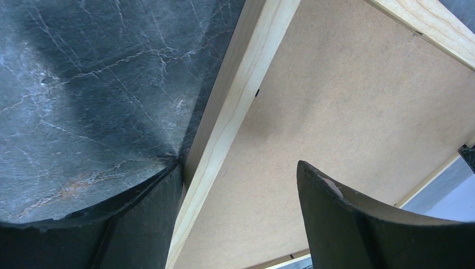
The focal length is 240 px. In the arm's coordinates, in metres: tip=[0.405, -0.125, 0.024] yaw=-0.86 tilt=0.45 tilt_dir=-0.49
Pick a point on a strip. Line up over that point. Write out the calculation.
Strip: at (266, 14)
Going straight down, the gripper lands at: (233, 157)
Gap right in the picture ~ 0.015 m
Gap up in the picture ~ 0.085 m
Picture right, in the arm's axes = (cos(yaw), sin(yaw)) = (cos(-0.86), sin(-0.86)) = (0.652, -0.758)
Picture up, in the arm's axes = (-sin(yaw), cos(yaw)) = (0.758, 0.652)
Move = gap right * picture right + gap up * picture up = 0.015 * (0.652, -0.758) + 0.085 * (0.758, 0.652) = (0.074, 0.044) m
New position = tip + move = (0.405, -0.125) + (0.074, 0.044) = (0.479, -0.081) m
Distance to move = sqrt(0.074**2 + 0.044**2) = 0.086 m
Lined up before the move (within 0.02 m)? 0.086 >= 0.02, so no
